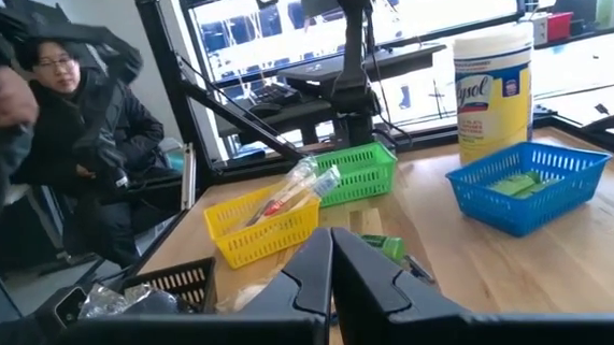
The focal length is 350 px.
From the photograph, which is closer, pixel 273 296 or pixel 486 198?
pixel 273 296

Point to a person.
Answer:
[69,126]

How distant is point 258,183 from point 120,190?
0.359 metres

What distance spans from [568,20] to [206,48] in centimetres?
285.9

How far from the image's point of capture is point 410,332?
0.163ft

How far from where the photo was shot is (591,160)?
0.422 metres

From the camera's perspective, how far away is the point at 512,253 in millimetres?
366

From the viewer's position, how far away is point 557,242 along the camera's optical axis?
1.206ft

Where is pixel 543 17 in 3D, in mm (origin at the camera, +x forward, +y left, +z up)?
(1924, -1294, 847)

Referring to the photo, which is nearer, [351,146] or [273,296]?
[273,296]

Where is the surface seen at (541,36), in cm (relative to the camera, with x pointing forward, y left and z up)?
(194.9, -130.0, 75.7)

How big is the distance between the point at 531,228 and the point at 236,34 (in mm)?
3391

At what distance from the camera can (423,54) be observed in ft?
3.635

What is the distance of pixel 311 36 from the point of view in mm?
3267

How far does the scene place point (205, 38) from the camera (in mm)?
3380

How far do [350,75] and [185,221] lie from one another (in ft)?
1.402

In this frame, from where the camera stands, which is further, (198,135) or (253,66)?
(253,66)

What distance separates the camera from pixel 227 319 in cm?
3.4
